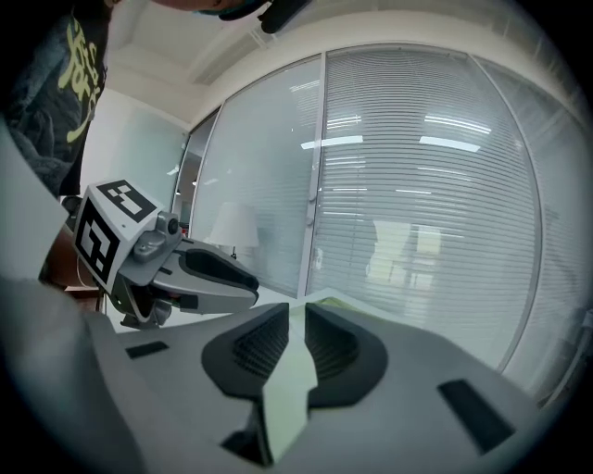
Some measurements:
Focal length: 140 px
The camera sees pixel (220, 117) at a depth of 37 inches.
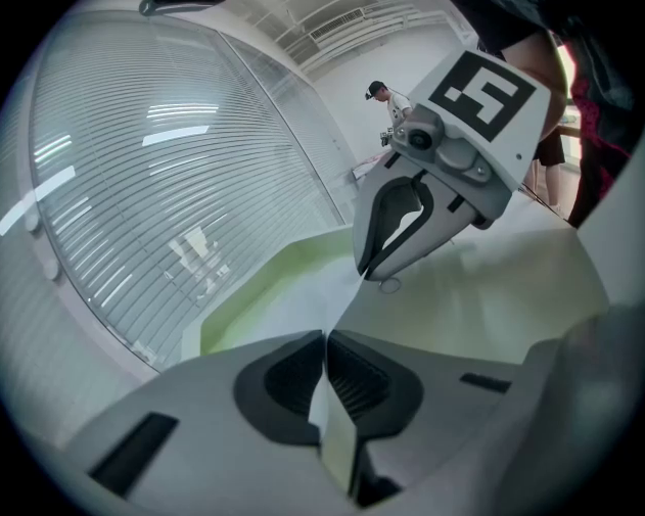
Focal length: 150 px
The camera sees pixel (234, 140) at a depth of 16 inches.
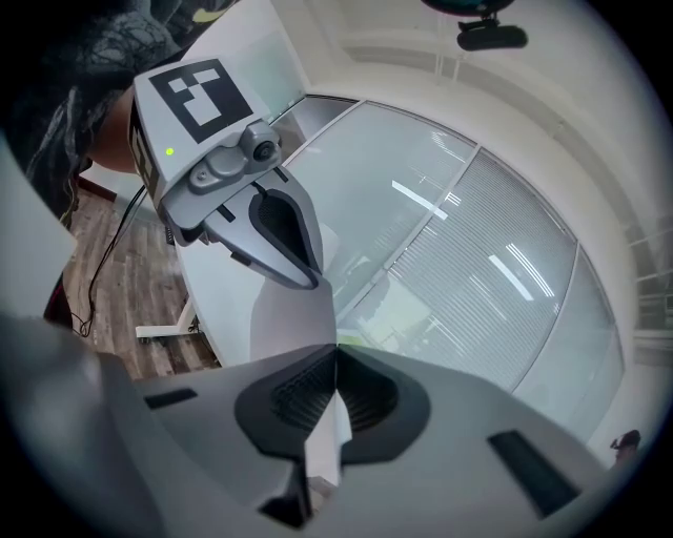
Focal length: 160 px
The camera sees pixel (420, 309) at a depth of 27 inches.
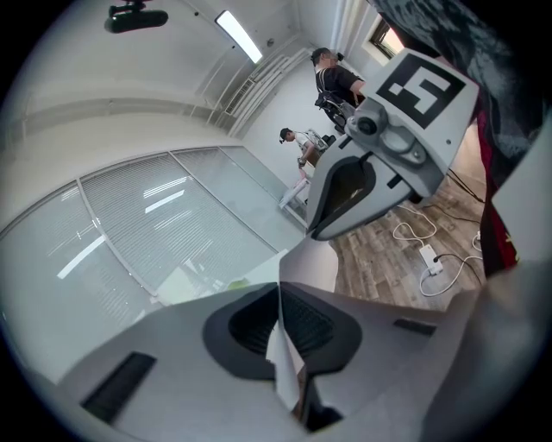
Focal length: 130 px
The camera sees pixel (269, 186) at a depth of 95 inches.
